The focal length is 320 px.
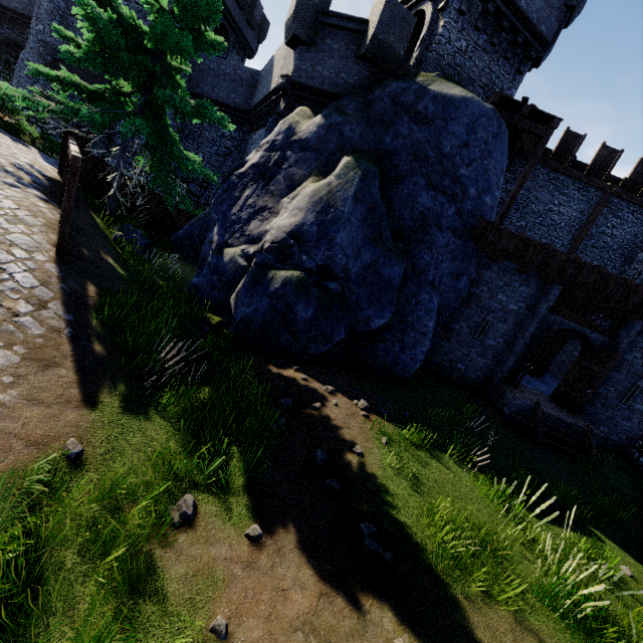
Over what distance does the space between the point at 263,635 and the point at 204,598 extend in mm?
683

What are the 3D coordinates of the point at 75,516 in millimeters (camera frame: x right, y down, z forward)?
(-2564, 2039, 3355)

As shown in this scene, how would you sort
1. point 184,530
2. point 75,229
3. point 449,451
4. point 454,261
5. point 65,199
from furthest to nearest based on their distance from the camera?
point 454,261 → point 75,229 → point 449,451 → point 65,199 → point 184,530

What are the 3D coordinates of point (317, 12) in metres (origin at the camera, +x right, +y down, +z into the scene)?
(-0.14, -11.88, 12.37)

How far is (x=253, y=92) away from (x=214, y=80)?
138 inches

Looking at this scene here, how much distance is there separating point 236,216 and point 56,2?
985 inches

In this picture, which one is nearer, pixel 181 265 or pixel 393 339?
pixel 393 339

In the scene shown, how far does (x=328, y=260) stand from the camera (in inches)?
360

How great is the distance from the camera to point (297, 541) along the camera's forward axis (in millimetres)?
4191

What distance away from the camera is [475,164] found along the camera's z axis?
36.8ft

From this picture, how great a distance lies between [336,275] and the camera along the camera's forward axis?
9211 millimetres

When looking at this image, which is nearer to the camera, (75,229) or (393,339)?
(75,229)

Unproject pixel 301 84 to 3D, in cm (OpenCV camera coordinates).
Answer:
(-80, -969, 1316)

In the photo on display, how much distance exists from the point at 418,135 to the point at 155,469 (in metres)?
12.2

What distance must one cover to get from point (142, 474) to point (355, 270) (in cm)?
705

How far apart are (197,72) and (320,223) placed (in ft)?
73.0

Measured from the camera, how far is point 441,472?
654 centimetres

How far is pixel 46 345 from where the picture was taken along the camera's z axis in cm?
484

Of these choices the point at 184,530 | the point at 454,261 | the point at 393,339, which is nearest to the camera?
the point at 184,530

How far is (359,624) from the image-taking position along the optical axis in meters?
3.58

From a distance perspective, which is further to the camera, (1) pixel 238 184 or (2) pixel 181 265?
(2) pixel 181 265

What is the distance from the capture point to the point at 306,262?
9.02 meters

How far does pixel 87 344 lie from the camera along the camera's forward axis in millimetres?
5340
